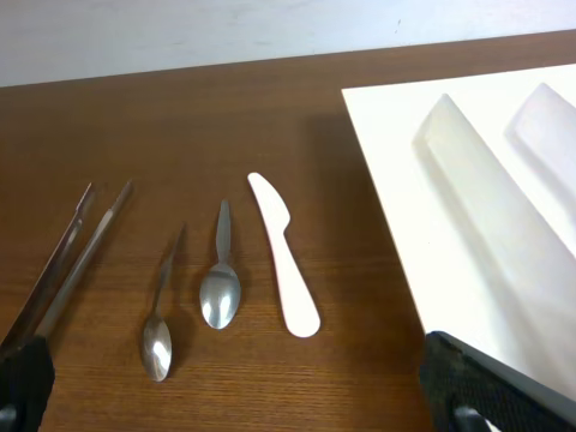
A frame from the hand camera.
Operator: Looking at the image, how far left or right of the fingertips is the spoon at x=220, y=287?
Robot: I'd say 1.3 cm to the left.
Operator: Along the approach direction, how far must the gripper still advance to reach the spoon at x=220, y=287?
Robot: 15.1 cm or so.
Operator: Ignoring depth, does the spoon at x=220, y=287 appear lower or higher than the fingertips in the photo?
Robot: The spoon at x=220, y=287 is higher in the photo.
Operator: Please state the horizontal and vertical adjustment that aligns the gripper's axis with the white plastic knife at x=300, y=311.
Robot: It's 4.2 cm to the right and 10.0 cm down in the gripper's frame.
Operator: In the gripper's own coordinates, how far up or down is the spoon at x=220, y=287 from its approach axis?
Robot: For the arm to point straight at the spoon at x=220, y=287, its up/down shift in the gripper's own frame is 9.1 cm down.
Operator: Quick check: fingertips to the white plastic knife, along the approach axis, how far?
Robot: 13.7 cm along the approach axis.
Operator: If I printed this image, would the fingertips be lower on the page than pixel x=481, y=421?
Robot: No.
